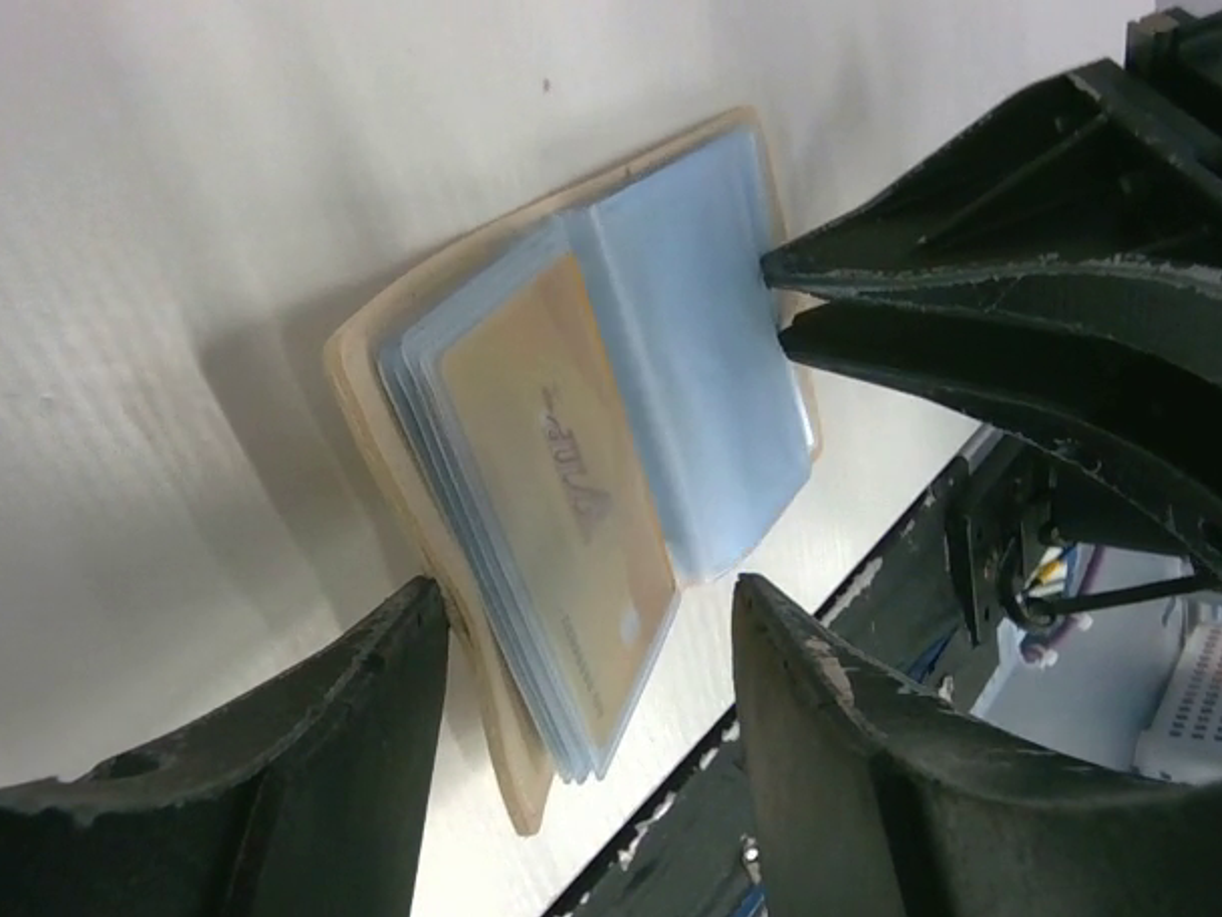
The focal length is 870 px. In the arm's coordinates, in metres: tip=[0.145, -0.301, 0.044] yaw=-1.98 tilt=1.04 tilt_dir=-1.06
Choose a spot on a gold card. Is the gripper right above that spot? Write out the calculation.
Gold card: at (529, 377)
Going straight down, the gripper lands at: (547, 585)
Offset right in the image ~ 0.002 m
Offset up in the image ~ 0.037 m
Image right, in the arm's axes = (cos(yaw), sin(yaw)) = (cos(-1.98), sin(-1.98)) = (-0.398, -0.917)
Image up, in the arm's axes = (-sin(yaw), cos(yaw)) = (0.917, -0.398)
Move = offset right * image right + offset up * image up = 0.002 * (-0.398, -0.917) + 0.037 * (0.917, -0.398) = (0.033, -0.017) m
Goal = tip + move = (0.145, -0.301) + (0.033, -0.017) = (0.178, -0.318) m
Distance to move = sqrt(0.033**2 + (-0.017)**2) = 0.037 m
Lined up (within 0.02 m)? 0.037 >= 0.02, so no
